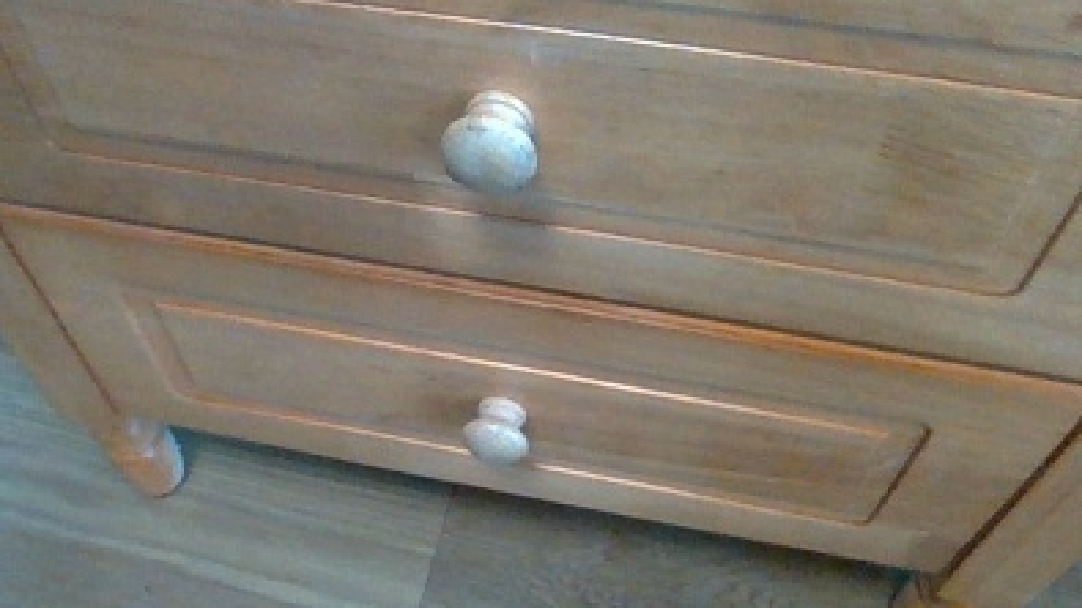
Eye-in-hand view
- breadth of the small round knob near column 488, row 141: 2.4 centimeters
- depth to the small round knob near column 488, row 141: 27.4 centimeters
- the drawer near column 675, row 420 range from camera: 39.8 centimeters
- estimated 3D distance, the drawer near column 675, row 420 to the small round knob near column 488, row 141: 15.8 centimeters
